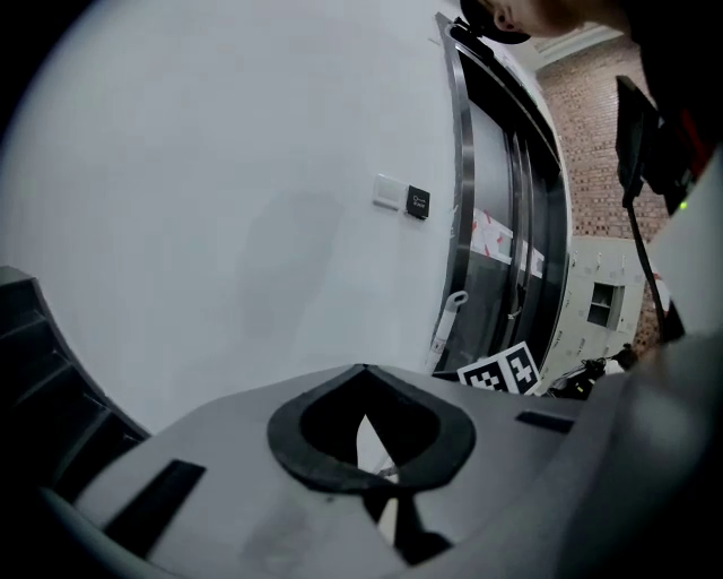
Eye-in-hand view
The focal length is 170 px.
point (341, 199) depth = 16.5 inches
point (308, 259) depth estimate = 16.3 inches
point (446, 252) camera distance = 22.2 inches
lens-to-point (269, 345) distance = 16.0 inches
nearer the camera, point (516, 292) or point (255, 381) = point (255, 381)
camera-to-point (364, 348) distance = 19.9 inches
